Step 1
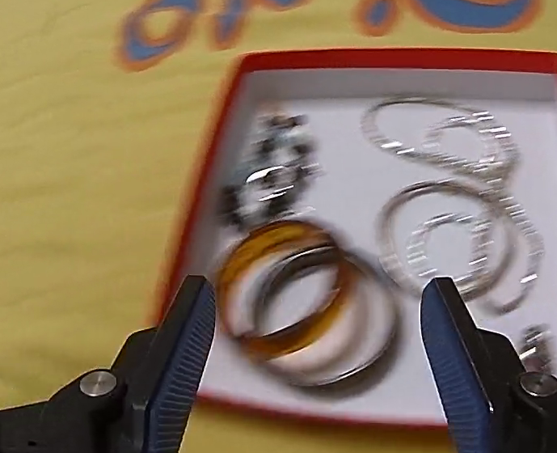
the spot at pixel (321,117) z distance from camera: 0.307m.
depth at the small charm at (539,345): 0.197m.
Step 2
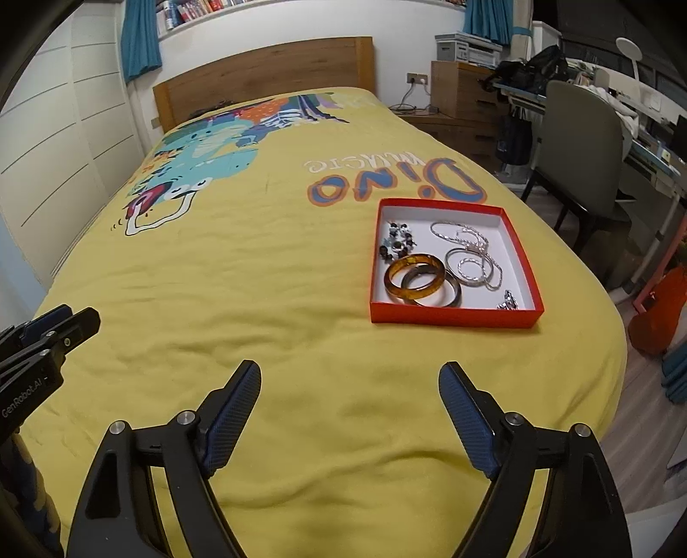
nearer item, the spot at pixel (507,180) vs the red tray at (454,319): The red tray at (454,319).
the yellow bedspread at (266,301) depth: 0.318m.
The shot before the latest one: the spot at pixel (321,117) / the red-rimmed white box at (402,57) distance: 0.063m.
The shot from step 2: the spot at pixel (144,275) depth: 0.376m.
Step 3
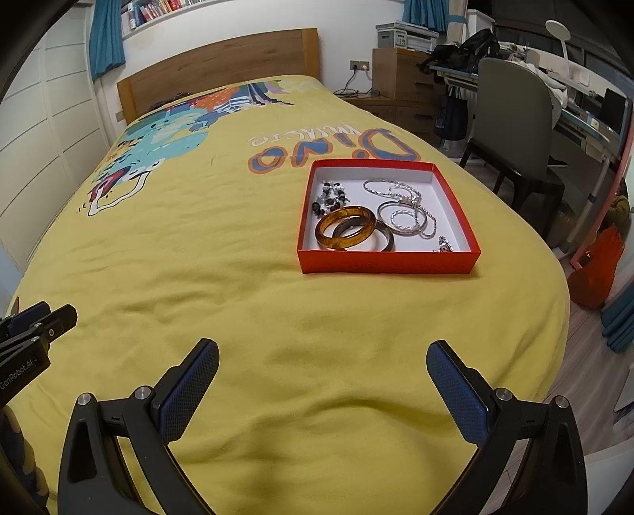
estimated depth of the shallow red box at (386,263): 0.250m.
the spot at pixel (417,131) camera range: 1.590m.
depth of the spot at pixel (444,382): 0.084m.
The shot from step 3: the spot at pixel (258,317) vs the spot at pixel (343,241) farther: The spot at pixel (343,241).
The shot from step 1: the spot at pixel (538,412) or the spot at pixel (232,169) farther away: The spot at pixel (232,169).
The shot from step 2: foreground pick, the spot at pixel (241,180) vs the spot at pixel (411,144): The spot at pixel (241,180).
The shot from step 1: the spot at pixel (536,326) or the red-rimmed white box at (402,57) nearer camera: The spot at pixel (536,326).
